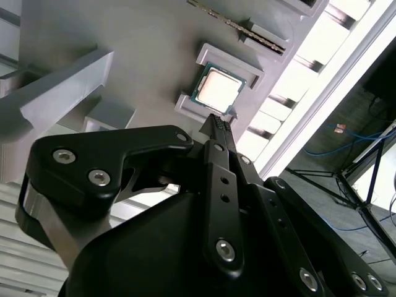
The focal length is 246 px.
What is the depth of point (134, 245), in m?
0.062
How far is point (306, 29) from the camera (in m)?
0.198
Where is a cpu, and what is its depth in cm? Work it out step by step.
Position in the image: (217, 89)
Opposite edges: (199, 80), (236, 98)
Span in pixels = sqrt((236 - 199)^2 + (98 - 80)^2) = 41 px
Actual span: about 3.6 cm
Distance from the camera = focal length * actual span / span in pixels = 246 * 3.6 / 41 = 21.6 cm
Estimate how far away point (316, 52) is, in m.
0.214
